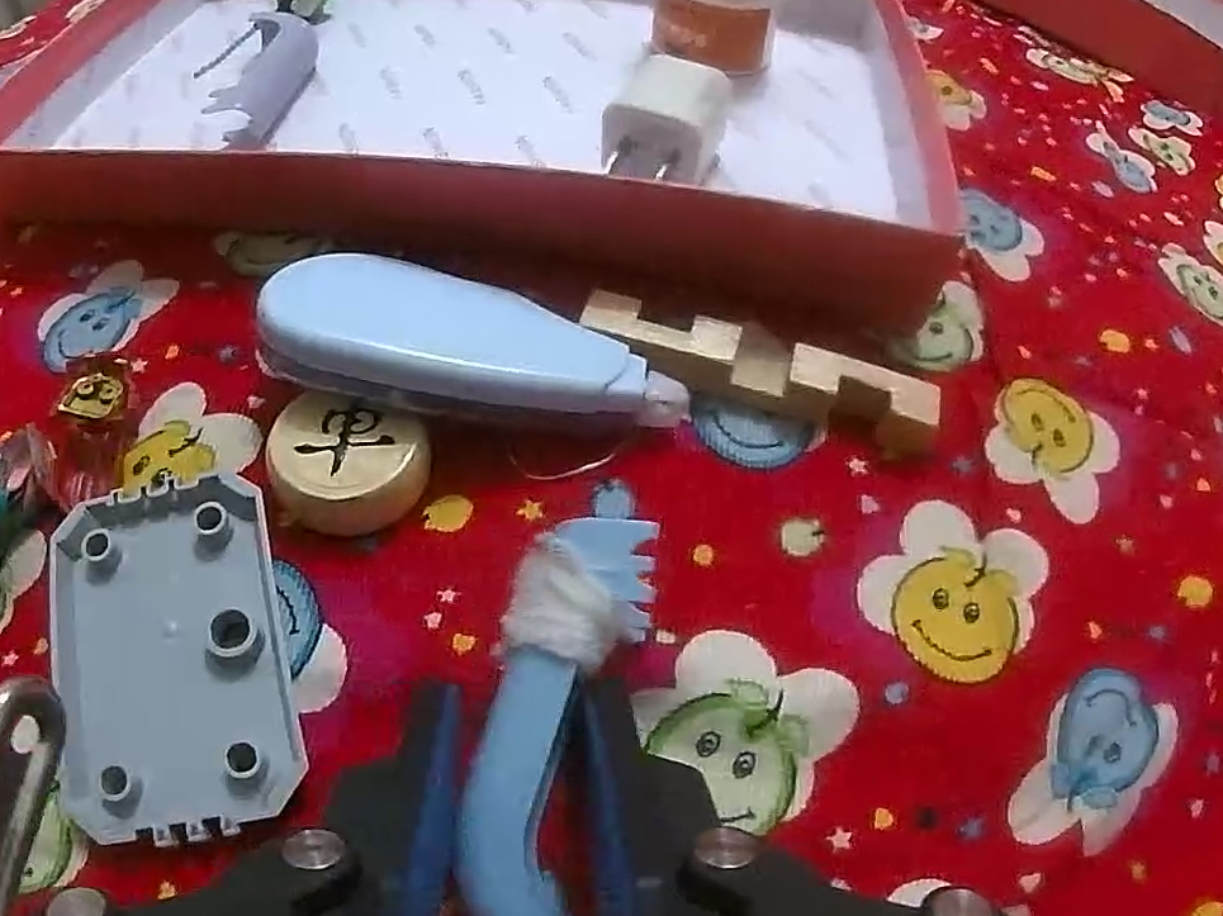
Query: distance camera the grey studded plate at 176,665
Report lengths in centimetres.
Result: ~12.6cm.
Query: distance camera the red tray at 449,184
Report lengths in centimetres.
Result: ~15.5cm.
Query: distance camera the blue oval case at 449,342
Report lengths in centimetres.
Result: ~13.9cm.
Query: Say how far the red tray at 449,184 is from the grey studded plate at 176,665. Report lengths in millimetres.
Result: ~110mm.
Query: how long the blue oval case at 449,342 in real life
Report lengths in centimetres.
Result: ~8.4cm.
